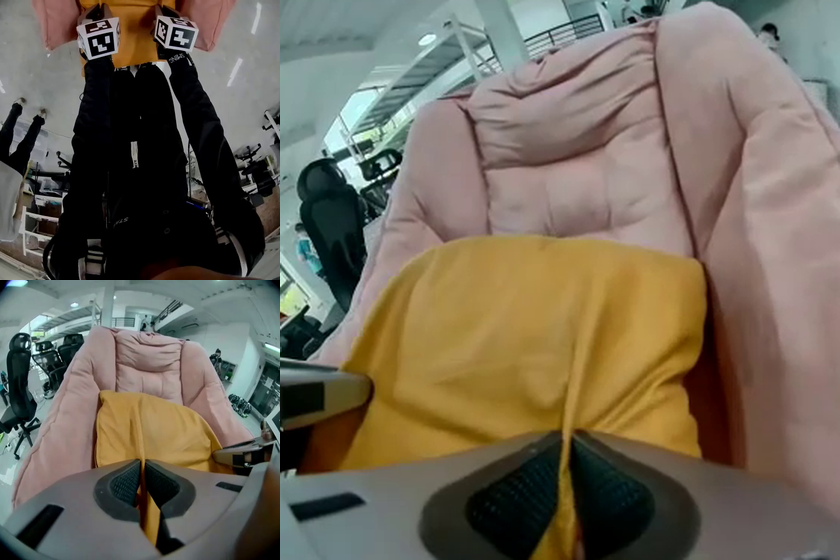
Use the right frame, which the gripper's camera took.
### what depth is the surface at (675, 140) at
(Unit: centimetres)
About 28.8 cm.

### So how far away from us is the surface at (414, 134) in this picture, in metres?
About 0.417 m.

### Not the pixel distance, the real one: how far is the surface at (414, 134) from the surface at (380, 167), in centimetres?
About 147.7 cm.

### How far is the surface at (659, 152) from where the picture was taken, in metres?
About 0.319 m.

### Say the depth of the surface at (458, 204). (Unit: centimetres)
About 42.4 cm.

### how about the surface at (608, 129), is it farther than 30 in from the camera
No.

